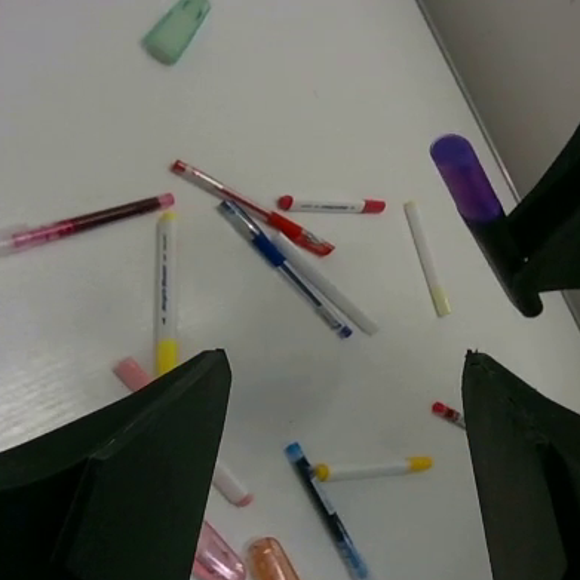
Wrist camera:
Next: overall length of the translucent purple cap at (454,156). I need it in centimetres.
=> ~3.9 cm
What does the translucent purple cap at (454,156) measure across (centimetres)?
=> ~1.5 cm
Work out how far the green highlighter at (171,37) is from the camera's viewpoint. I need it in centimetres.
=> ~45.1 cm
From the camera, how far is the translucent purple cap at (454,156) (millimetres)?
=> ~229 mm
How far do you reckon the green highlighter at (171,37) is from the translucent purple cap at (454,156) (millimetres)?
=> ~324 mm
